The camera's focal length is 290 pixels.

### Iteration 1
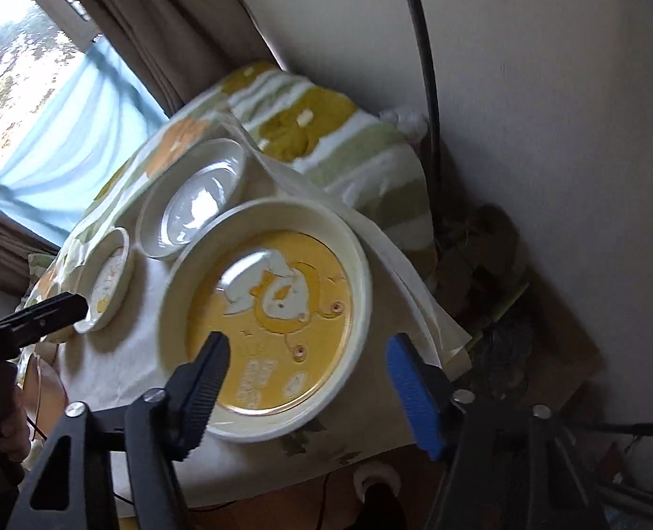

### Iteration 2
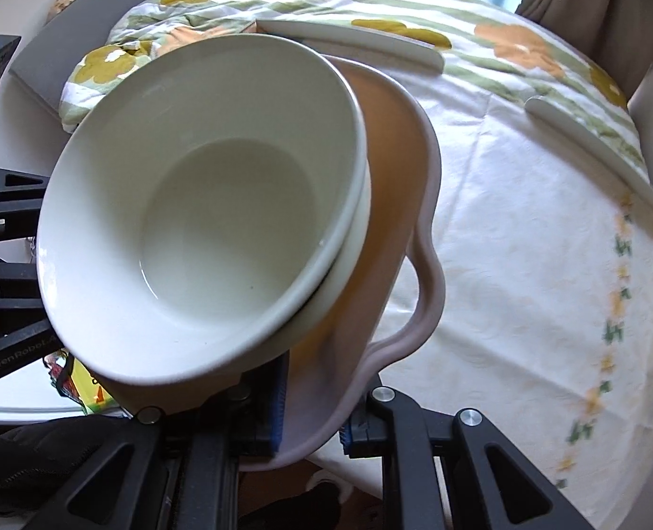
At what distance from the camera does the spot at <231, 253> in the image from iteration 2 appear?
~4.2 inches.
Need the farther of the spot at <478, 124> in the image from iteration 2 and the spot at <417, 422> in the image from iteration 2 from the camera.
The spot at <478, 124> in the image from iteration 2.
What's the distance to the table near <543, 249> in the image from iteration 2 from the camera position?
~7.8 inches.
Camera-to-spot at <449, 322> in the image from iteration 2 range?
~7.6 inches.
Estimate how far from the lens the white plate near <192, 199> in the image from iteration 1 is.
~14.7 inches.
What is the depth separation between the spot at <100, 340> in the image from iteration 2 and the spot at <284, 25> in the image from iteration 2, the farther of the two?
~8.7 inches.
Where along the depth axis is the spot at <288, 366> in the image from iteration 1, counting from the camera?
~8.4 inches.
